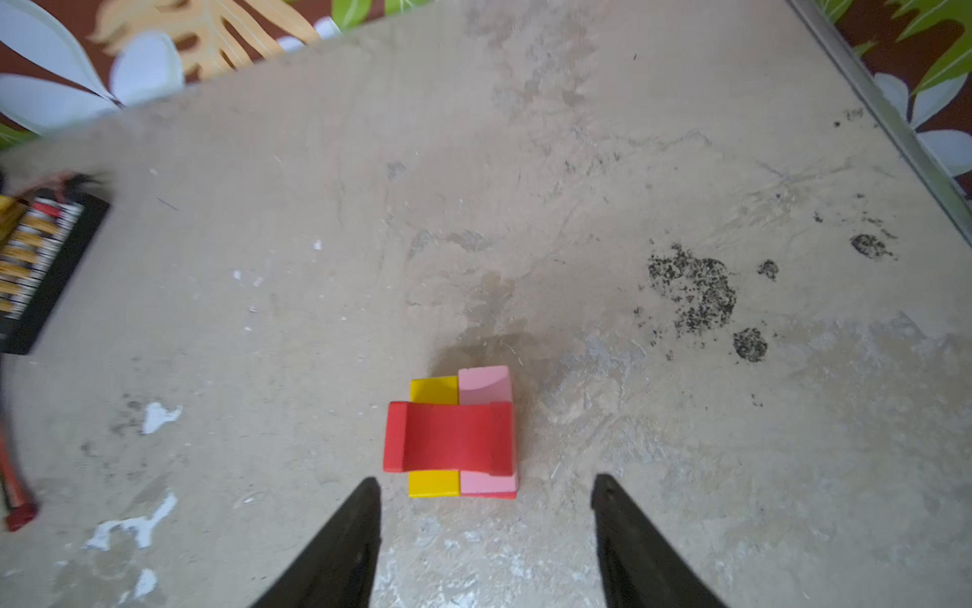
Range to the yellow brick at (430, 484)? 18.1 cm
How far does the yellow brick at (430, 484) sit to either side of the jaws? left 2.7 cm
